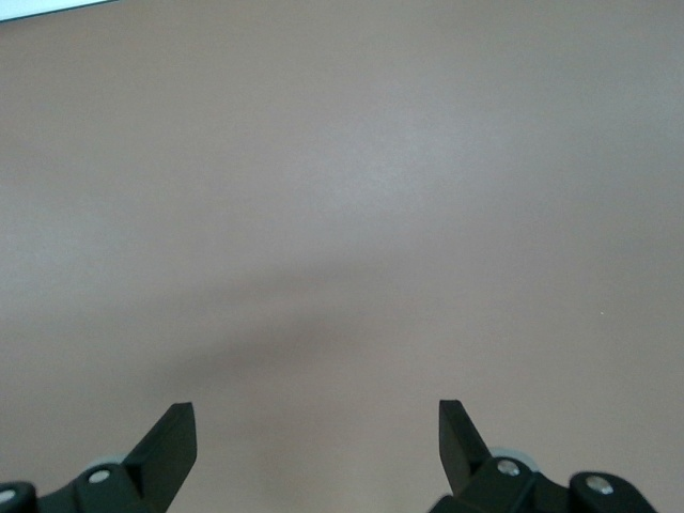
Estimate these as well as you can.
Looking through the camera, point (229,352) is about 639 millimeters away.
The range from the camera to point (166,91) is 602 millimeters.
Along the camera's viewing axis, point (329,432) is 649 millimeters out.
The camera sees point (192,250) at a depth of 626 millimeters.
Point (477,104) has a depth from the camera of 603 millimeters.
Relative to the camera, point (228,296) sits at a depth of 632 millimeters.
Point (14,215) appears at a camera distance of 617 millimeters.
